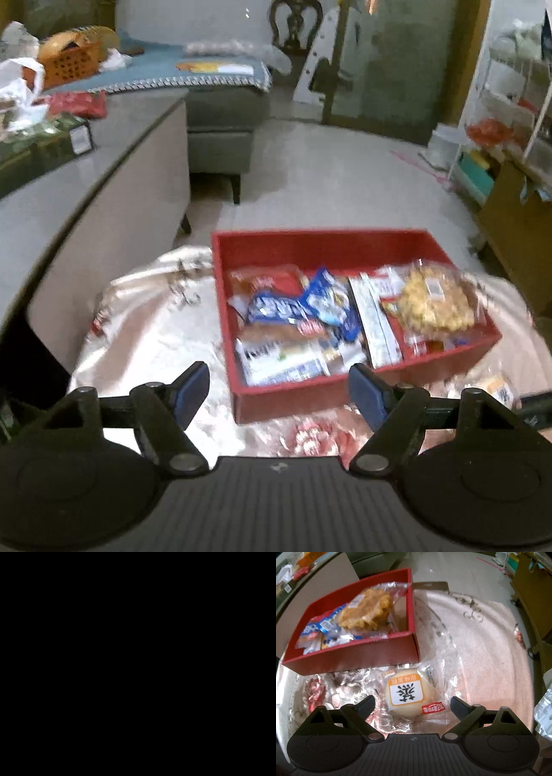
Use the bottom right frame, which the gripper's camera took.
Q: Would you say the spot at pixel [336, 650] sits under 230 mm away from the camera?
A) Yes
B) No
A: A
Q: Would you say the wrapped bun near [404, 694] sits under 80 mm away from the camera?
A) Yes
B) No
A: B
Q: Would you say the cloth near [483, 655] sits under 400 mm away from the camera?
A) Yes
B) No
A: A
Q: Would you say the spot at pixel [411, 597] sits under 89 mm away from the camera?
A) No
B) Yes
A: A
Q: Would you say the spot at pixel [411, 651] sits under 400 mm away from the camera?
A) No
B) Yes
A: B
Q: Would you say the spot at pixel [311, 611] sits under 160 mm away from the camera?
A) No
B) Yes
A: A
